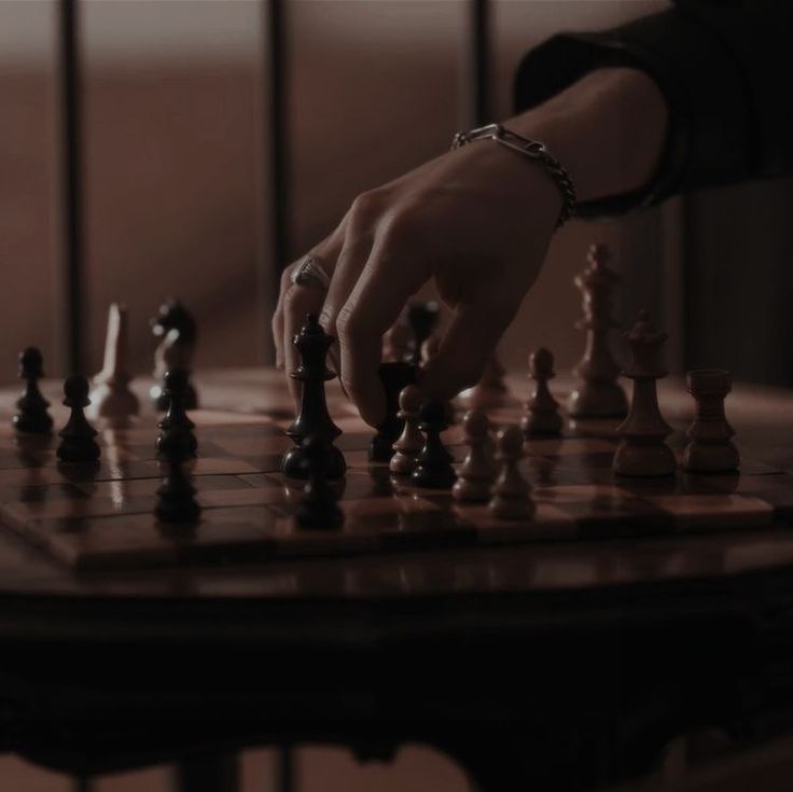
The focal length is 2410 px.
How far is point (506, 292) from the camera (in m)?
1.160
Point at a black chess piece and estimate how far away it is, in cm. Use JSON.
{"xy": [311, 404], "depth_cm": 112.9}
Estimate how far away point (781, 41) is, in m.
1.340
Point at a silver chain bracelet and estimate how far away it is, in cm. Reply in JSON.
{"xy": [531, 154], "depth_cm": 119.9}
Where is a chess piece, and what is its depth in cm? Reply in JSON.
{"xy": [598, 346], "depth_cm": 134.0}
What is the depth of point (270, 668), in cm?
90.5
